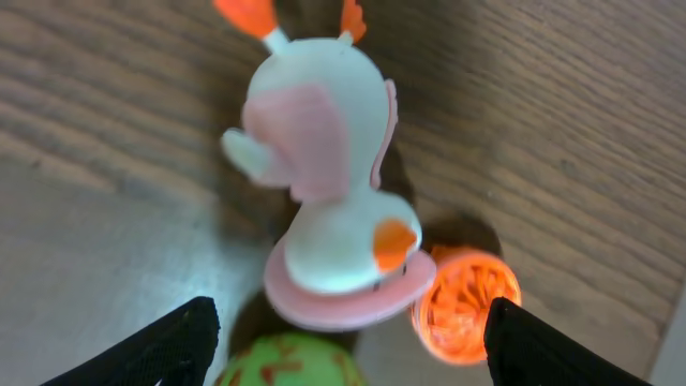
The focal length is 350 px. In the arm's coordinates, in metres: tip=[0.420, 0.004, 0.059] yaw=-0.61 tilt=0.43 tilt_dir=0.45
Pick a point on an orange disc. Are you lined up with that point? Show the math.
Orange disc: at (465, 306)
Where the gripper would land: (327, 287)
Gap right in the picture: about 0.065 m
Gap up in the picture: about -0.020 m
Picture right, in the arm's axes = (cos(yaw), sin(yaw)) = (cos(-0.61), sin(-0.61)) = (0.820, -0.573)
Picture up, in the arm's axes = (-sin(yaw), cos(yaw)) = (0.573, 0.820)
Move = gap right * picture right + gap up * picture up = 0.065 * (0.820, -0.573) + (-0.020) * (0.573, 0.820) = (0.042, -0.054) m
New position = tip + move = (0.420, 0.004) + (0.042, -0.054) = (0.462, -0.050) m
Length of the move = sqrt(0.042^2 + (-0.054)^2) = 0.068 m
Lined up (within 0.02 m)? 0.068 >= 0.02, so no
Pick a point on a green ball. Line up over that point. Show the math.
Green ball: at (285, 362)
Where the gripper would land: (327, 287)
Gap right in the picture: about -0.013 m
Gap up in the picture: about -0.034 m
Picture right, in the arm's axes = (cos(yaw), sin(yaw)) = (cos(-0.61), sin(-0.61)) = (0.820, -0.573)
Picture up, in the arm's axes = (-sin(yaw), cos(yaw)) = (0.573, 0.820)
Move = gap right * picture right + gap up * picture up = -0.013 * (0.820, -0.573) + (-0.034) * (0.573, 0.820) = (-0.030, -0.020) m
New position = tip + move = (0.420, 0.004) + (-0.030, -0.020) = (0.390, -0.016) m
Length of the move = sqrt((-0.030)^2 + (-0.020)^2) = 0.036 m
Lined up before the move (within 0.02 m)? 0.036 >= 0.02, so no
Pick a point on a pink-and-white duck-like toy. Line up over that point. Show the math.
Pink-and-white duck-like toy: at (321, 214)
Where the gripper would land: (327, 287)
Gap right in the picture: about -0.001 m
Gap up in the picture: about 0.024 m
Picture right, in the arm's axes = (cos(yaw), sin(yaw)) = (cos(-0.61), sin(-0.61)) = (0.820, -0.573)
Picture up, in the arm's axes = (-sin(yaw), cos(yaw)) = (0.573, 0.820)
Move = gap right * picture right + gap up * picture up = -0.001 * (0.820, -0.573) + 0.024 * (0.573, 0.820) = (0.013, 0.020) m
New position = tip + move = (0.420, 0.004) + (0.013, 0.020) = (0.433, 0.024) m
Length of the move = sqrt(0.013^2 + 0.020^2) = 0.024 m
Lined up before the move (within 0.02 m)? 0.024 >= 0.02, so no
